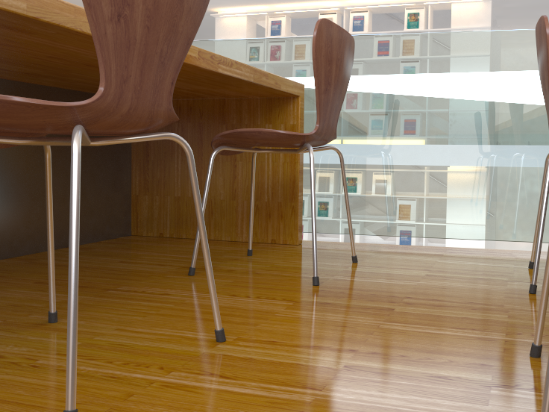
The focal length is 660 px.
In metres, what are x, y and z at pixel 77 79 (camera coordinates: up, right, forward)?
(0.39, -0.60, 2.03)

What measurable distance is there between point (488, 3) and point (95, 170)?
663cm

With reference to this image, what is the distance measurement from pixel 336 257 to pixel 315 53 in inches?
30.2

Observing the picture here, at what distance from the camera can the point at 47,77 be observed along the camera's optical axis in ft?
6.52

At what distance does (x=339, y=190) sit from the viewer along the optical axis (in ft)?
8.41

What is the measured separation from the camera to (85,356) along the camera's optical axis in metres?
1.09

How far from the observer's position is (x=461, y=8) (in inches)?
312

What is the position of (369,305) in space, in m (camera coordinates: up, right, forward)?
(-0.22, 0.21, 1.48)

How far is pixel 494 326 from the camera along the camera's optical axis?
4.25 ft

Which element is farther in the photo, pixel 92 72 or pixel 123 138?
pixel 92 72

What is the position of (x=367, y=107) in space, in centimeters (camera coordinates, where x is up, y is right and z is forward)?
(38, 36, 251)

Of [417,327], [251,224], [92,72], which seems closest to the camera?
[417,327]

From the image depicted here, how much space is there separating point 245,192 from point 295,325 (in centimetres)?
129

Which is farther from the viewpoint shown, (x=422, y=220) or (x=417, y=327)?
(x=422, y=220)

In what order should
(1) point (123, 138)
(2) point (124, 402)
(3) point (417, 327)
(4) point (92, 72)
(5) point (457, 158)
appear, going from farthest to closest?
(5) point (457, 158) → (4) point (92, 72) → (3) point (417, 327) → (1) point (123, 138) → (2) point (124, 402)

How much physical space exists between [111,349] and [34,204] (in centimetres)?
122

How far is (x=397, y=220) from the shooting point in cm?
250

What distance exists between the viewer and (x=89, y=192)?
2.47 m

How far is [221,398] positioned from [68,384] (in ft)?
0.68

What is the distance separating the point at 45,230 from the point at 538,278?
1.57 meters

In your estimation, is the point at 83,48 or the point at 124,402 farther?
the point at 83,48

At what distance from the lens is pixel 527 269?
1.98m

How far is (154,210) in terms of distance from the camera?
2.70 m
